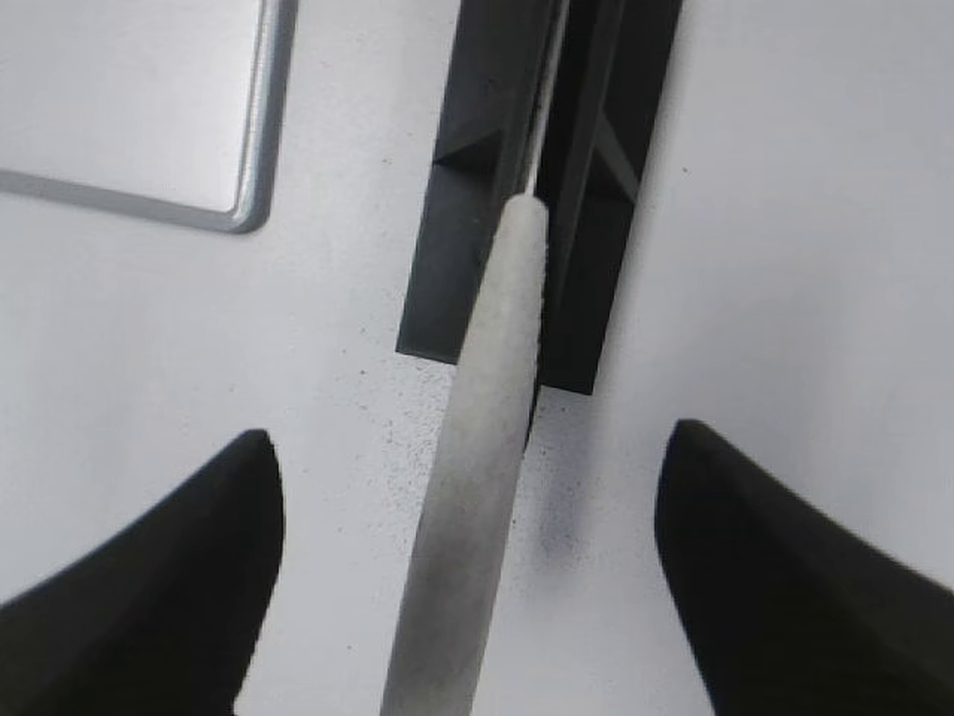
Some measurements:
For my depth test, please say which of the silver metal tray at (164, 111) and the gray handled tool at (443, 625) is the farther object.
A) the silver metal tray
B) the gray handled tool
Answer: A)
